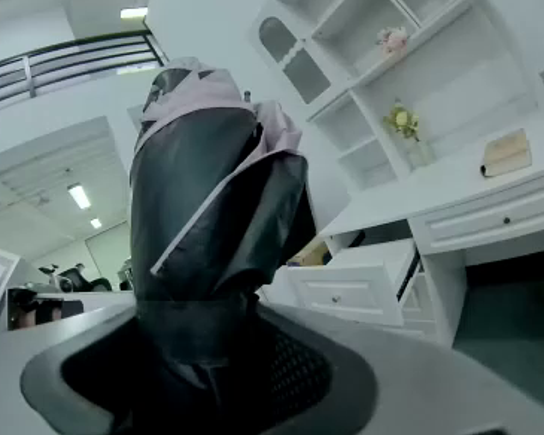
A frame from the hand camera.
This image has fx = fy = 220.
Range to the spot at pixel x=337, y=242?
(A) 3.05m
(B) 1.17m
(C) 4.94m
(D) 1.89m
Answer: B
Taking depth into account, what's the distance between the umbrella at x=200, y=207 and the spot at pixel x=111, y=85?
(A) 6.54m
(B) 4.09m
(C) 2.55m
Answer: C
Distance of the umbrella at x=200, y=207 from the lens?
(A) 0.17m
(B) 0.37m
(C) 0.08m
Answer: C
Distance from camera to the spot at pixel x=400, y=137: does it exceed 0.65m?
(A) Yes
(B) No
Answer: A
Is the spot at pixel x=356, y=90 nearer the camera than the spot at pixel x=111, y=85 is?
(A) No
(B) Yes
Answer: B
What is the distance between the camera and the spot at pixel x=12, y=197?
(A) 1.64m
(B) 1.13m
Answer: A
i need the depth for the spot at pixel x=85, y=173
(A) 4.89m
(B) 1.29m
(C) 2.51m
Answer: C
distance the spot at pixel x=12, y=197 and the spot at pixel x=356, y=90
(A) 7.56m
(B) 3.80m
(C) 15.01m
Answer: B
